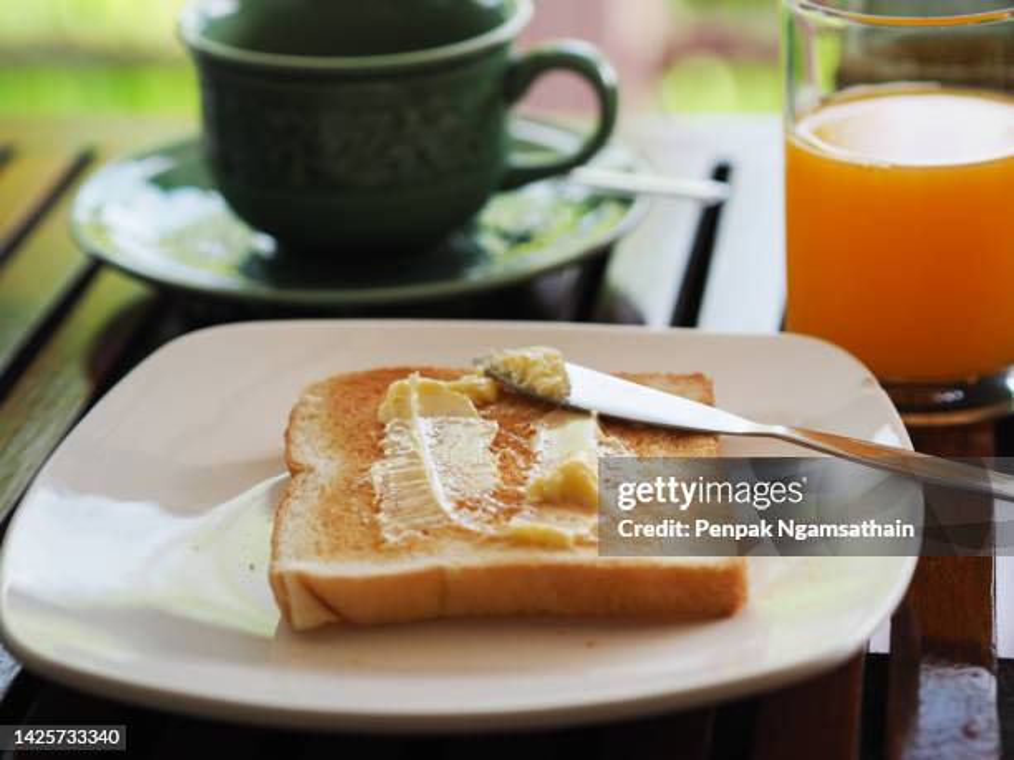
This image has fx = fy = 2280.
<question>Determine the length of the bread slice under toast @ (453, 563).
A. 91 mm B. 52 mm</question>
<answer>A. 91 mm</answer>
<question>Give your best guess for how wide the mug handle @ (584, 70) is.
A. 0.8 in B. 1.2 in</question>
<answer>B. 1.2 in</answer>
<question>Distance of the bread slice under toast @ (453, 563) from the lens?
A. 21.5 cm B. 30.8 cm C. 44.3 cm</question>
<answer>C. 44.3 cm</answer>
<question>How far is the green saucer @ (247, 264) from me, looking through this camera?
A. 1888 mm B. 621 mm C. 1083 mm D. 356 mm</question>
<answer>B. 621 mm</answer>
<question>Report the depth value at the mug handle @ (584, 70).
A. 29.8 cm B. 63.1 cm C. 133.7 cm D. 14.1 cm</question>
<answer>B. 63.1 cm</answer>
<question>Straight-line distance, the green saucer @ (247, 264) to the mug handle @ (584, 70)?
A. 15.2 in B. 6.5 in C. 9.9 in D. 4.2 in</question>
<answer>D. 4.2 in</answer>
